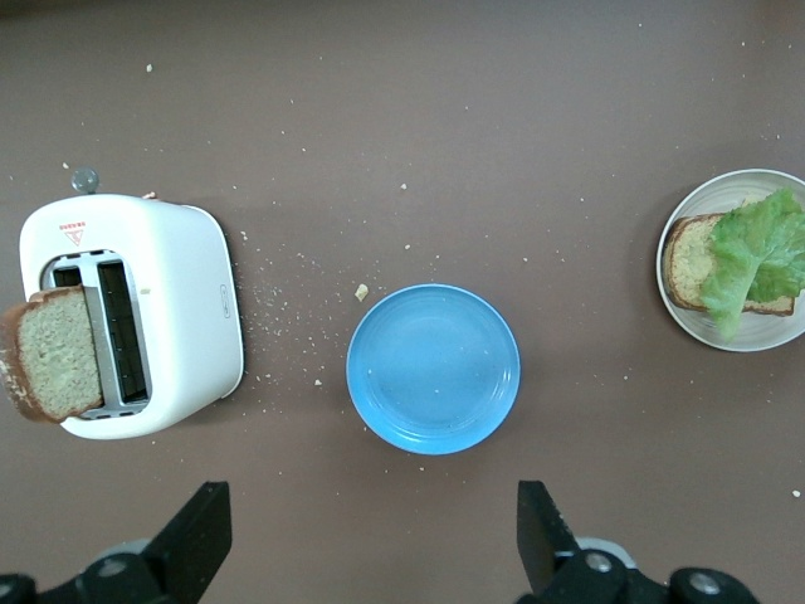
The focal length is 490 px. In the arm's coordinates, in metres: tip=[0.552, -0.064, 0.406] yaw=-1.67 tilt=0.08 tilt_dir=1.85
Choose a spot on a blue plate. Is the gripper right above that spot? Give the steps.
Blue plate: pixel (432, 357)
Where the gripper would land: (422, 320)
Error right in the picture ≈ 0.010 m
Error up in the picture ≈ -0.044 m
Picture right, in the arm's axes = (cos(yaw), sin(yaw)) = (cos(-1.67), sin(-1.67)) = (-0.099, -0.995)
Picture up, in the arm's axes = (-sin(yaw), cos(yaw)) = (0.995, -0.099)
Move = error right × picture right + error up × picture up = 0.010 × (-0.099, -0.995) + (-0.044) × (0.995, -0.099) = (-0.045, -0.006) m
Goal = tip + move = (0.552, -0.064) + (-0.045, -0.006) = (0.507, -0.070) m
Distance to move = √((-0.045)² + (-0.006)²) = 0.045 m
Lined up (within 0.02 m)? 0.045 ≥ 0.02, so no
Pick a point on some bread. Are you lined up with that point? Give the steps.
Bread: pixel (48, 361)
Where the gripper would land: (422, 320)
Error right in the picture ≈ -0.290 m
Error up in the picture ≈ -0.003 m
Picture right, in the arm's axes = (cos(yaw), sin(yaw)) = (cos(-1.67), sin(-1.67)) = (-0.099, -0.995)
Picture up, in the arm's axes = (-sin(yaw), cos(yaw)) = (0.995, -0.099)
Move = error right × picture right + error up × picture up = -0.290 × (-0.099, -0.995) + (-0.003) × (0.995, -0.099) = (0.026, 0.289) m
Goal = tip + move = (0.552, -0.064) + (0.026, 0.289) = (0.578, 0.225) m
Distance to move = √(0.026² + 0.289²) = 0.290 m
Lined up (within 0.02 m)? 0.290 ≥ 0.02, so no
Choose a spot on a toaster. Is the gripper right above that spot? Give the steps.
Toaster: pixel (149, 258)
Where the gripper would land: (422, 320)
Error right in the picture ≈ -0.232 m
Error up in the picture ≈ 0.077 m
Picture right, in the arm's axes = (cos(yaw), sin(yaw)) = (cos(-1.67), sin(-1.67)) = (-0.099, -0.995)
Picture up, in the arm's axes = (-sin(yaw), cos(yaw)) = (0.995, -0.099)
Move = error right × picture right + error up × picture up = -0.232 × (-0.099, -0.995) + 0.077 × (0.995, -0.099) = (0.100, 0.223) m
Goal = tip + move = (0.552, -0.064) + (0.100, 0.223) = (0.652, 0.159) m
Distance to move = √(0.100² + 0.223²) = 0.244 m
Lined up (within 0.02 m)? 0.244 ≥ 0.02, so no
